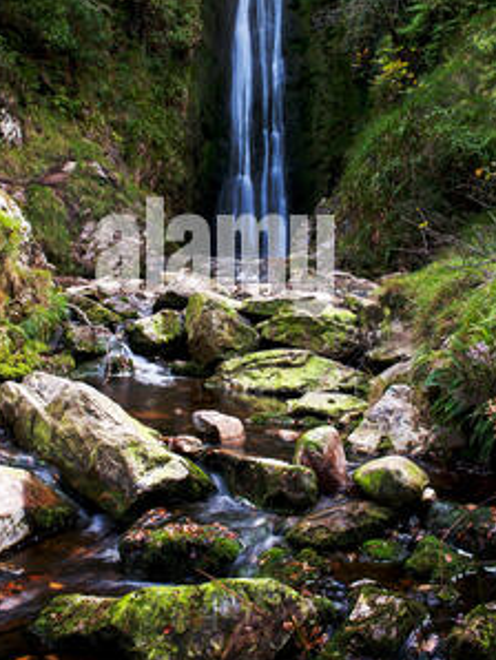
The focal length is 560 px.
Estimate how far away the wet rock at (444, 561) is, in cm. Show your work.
Opposite edges: (417, 541), (472, 572)
Physical size ≈ 30.4 cm
Size in pixels = √((472 - 417)² + (572 - 541)²) = 63 px
Depth = focal length × physical size / size in pixels = 560 × 30.4 / 63 = 270.2 cm
